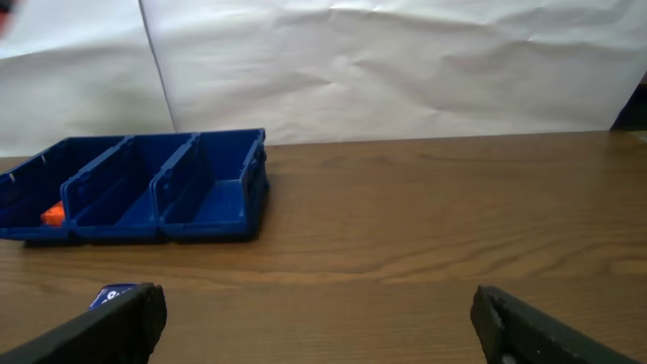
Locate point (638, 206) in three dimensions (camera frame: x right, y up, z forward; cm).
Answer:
(38.6, -2.6, 40.1)

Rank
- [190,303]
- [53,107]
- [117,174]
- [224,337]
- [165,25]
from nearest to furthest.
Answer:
[224,337] → [190,303] → [117,174] → [165,25] → [53,107]

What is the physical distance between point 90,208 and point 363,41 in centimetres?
42.4

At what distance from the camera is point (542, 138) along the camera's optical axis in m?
0.579

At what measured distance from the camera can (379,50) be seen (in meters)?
0.504

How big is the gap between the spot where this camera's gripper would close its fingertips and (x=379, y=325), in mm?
203

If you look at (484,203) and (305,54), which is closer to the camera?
(484,203)

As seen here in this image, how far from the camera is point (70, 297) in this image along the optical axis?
0.320 metres

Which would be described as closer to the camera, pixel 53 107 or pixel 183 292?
pixel 183 292

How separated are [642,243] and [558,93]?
0.295 meters

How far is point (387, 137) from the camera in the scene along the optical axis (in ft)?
1.897

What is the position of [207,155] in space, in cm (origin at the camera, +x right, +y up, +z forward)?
(-16.2, 4.3, 46.9)

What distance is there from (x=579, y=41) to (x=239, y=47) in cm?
52.3

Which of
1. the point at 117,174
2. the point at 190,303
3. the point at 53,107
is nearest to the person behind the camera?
the point at 190,303

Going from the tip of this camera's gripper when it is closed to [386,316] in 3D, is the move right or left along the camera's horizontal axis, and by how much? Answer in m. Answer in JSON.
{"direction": "right", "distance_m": 0.055}

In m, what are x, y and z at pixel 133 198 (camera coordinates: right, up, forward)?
(-0.257, -0.018, 0.451)

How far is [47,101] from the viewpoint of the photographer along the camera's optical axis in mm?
563

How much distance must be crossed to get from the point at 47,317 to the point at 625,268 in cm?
54.7

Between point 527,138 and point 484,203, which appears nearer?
point 484,203

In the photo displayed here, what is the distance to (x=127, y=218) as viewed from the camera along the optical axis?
0.420 meters

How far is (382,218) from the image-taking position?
404 mm

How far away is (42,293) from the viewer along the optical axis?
327mm

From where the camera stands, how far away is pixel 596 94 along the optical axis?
0.547 metres

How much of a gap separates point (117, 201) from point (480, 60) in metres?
0.560

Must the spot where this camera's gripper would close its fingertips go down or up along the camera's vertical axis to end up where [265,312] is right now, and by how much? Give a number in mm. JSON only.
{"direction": "down", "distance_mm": 83}

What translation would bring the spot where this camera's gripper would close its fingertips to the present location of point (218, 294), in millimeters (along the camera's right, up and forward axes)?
(-98, -73, 214)

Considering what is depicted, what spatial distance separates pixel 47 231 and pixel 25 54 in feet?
1.155
